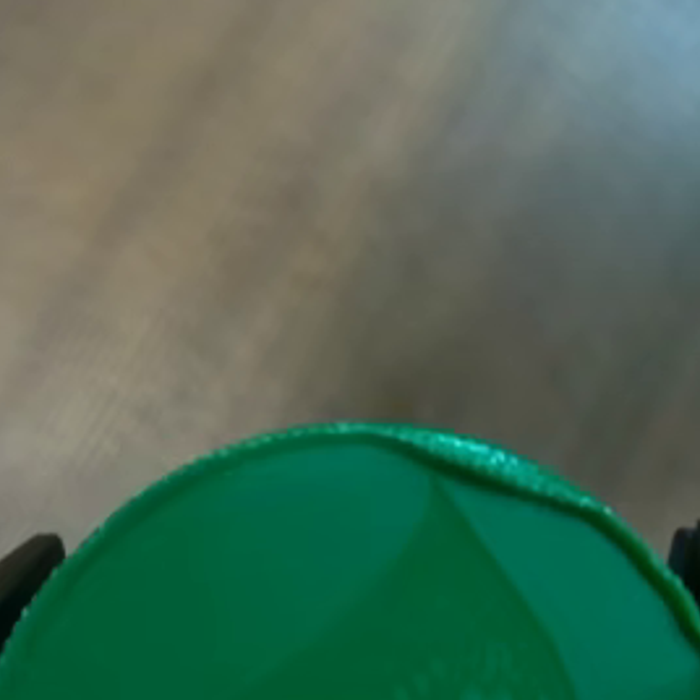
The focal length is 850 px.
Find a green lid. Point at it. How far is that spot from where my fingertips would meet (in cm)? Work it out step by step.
Where the fingertips would meet: pixel (363, 578), depth ≈ 9.5 cm
Green lid: pixel (361, 586), depth ≈ 7.1 cm
Forward = object depth − fingertip depth = 7.1 − 9.5 = -2.4 cm
Right of the fingertips ≈ 0.0 cm
Down from the fingertips ≈ -0.8 cm
Straight-line distance = √(forward² + right² + down²) = √((-2.4)² + 0.0² + (-0.8)²) = 2.5 cm
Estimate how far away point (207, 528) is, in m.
0.07
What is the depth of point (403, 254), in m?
0.21
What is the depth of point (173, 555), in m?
0.07
